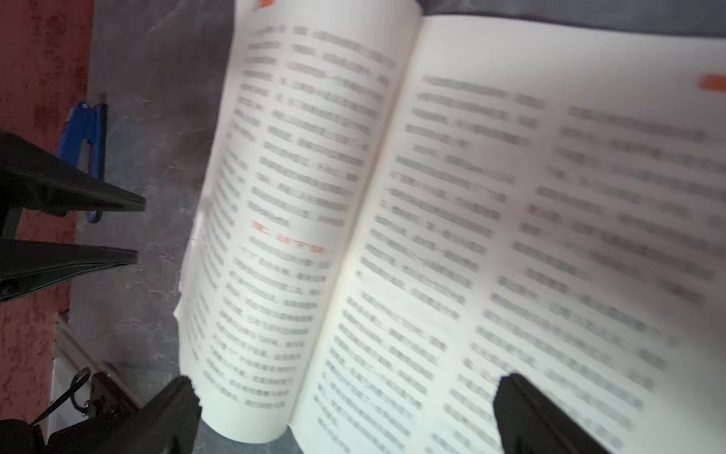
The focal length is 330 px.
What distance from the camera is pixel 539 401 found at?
0.086m

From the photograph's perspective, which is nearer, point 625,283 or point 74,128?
point 625,283

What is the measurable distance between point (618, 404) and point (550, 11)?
0.160 metres

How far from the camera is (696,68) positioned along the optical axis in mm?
129

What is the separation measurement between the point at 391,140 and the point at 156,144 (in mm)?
310

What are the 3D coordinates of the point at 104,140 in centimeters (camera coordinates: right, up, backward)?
(-36.8, 11.5, -43.9)

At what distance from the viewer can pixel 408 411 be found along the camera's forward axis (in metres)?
0.188

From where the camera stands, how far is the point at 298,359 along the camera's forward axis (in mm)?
218

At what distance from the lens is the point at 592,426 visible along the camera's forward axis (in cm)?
14.8

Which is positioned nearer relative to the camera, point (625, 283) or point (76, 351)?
point (625, 283)

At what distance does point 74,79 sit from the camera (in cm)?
51.0

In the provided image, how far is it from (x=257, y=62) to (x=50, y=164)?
0.438 feet

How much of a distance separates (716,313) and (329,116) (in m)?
0.176

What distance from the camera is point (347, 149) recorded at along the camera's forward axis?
18.5 centimetres

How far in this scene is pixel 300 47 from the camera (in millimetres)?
173

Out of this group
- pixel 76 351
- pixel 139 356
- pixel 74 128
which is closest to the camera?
pixel 139 356

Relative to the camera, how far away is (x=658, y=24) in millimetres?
134

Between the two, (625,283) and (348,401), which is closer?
(625,283)

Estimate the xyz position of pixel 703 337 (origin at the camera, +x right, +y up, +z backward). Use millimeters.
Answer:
(124, -37, -130)

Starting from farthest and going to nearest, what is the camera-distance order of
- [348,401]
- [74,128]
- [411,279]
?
[74,128], [348,401], [411,279]

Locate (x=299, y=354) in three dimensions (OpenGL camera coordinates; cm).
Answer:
(-4.2, -7.7, -21.8)

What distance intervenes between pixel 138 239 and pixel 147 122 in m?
0.132

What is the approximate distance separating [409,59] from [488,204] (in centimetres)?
8.9
